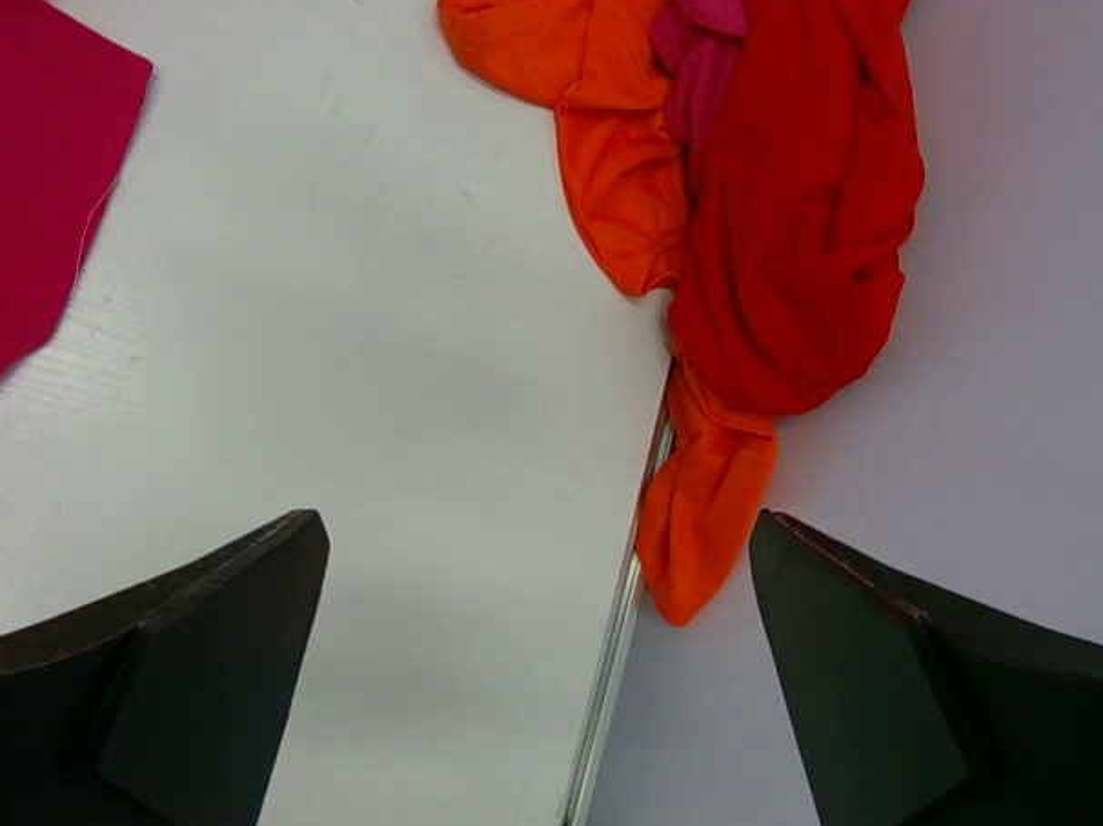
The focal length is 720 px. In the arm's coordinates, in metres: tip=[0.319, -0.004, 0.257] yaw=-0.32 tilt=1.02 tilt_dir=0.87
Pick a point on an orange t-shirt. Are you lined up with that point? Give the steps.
Orange t-shirt: pixel (594, 120)
Going straight down, the gripper lands at: (281, 491)
Error right in the picture ≈ 0.189 m
Error up in the picture ≈ 0.237 m
Picture right, in the arm's axes = (cos(yaw), sin(yaw)) = (cos(-0.32), sin(-0.32)) = (0.949, -0.315)
Picture up, in the arm's axes = (-sin(yaw), cos(yaw)) = (0.315, 0.949)
Move = error right · picture right + error up · picture up = 0.189 · (0.949, -0.315) + 0.237 · (0.315, 0.949) = (0.254, 0.165) m
Goal = tip + move = (0.319, -0.004) + (0.254, 0.165) = (0.573, 0.161) m
Length of the move = √(0.254² + 0.165²) = 0.303 m
Lined up (within 0.02 m)? 0.303 ≥ 0.02, so no
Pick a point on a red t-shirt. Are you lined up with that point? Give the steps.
Red t-shirt: pixel (794, 231)
Going straight down, the gripper lands at: (281, 491)
Error right in the picture ≈ 0.275 m
Error up in the picture ≈ 0.152 m
Picture right, in the arm's axes = (cos(yaw), sin(yaw)) = (cos(-0.32), sin(-0.32)) = (0.949, -0.315)
Picture up, in the arm's axes = (-sin(yaw), cos(yaw)) = (0.315, 0.949)
Move = error right · picture right + error up · picture up = 0.275 · (0.949, -0.315) + 0.152 · (0.315, 0.949) = (0.309, 0.058) m
Goal = tip + move = (0.319, -0.004) + (0.309, 0.058) = (0.628, 0.054) m
Length of the move = √(0.309² + 0.058²) = 0.314 m
Lined up (within 0.02 m)? 0.314 ≥ 0.02, so no
